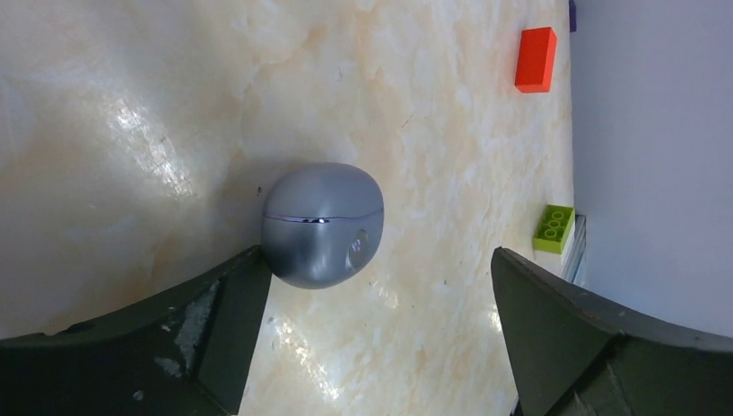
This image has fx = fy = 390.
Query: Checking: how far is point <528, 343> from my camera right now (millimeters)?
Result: The camera is 109 millimeters from point <528, 343>.
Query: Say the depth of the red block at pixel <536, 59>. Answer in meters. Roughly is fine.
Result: 0.34 meters.
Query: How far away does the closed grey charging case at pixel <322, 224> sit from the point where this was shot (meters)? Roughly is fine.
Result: I'd estimate 0.13 meters.
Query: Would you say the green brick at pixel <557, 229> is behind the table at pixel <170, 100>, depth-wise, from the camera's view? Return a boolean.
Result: True
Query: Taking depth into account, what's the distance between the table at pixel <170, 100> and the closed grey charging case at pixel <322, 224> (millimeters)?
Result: Around 61 millimeters, point to point.
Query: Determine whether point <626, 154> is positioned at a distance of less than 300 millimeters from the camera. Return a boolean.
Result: False
